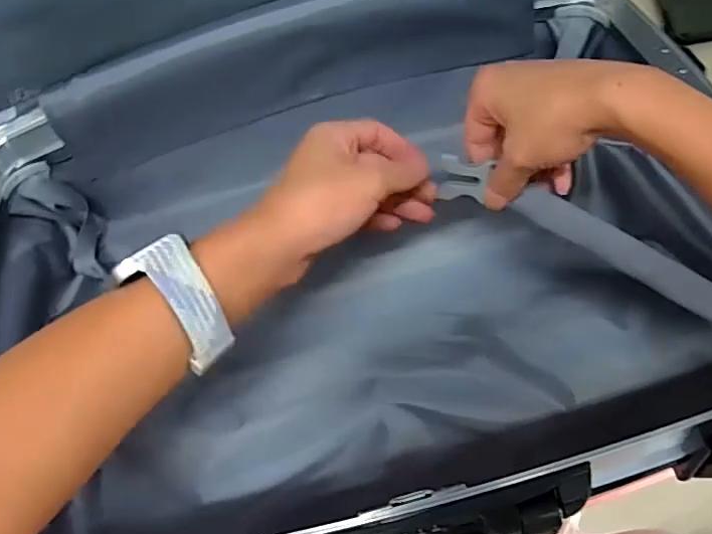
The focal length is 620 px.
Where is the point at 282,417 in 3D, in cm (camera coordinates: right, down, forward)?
(-5.5, 11.1, 45.1)

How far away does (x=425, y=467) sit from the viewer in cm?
41.7

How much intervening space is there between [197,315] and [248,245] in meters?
0.041

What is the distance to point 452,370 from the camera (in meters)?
0.446

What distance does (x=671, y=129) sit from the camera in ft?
0.841

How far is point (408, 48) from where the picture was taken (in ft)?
1.847

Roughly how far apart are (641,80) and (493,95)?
0.303 ft

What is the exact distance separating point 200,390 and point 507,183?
285 millimetres

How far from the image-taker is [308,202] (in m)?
0.309

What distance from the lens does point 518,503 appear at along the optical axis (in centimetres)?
26.1

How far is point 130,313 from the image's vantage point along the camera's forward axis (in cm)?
25.5

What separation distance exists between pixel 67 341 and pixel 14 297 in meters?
0.314

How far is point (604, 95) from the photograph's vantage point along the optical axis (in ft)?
0.905

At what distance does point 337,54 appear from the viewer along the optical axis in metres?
0.547

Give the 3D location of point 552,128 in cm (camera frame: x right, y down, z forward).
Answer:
(10.1, -7.3, 30.5)

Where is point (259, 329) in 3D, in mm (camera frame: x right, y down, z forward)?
(-80, 51, 508)
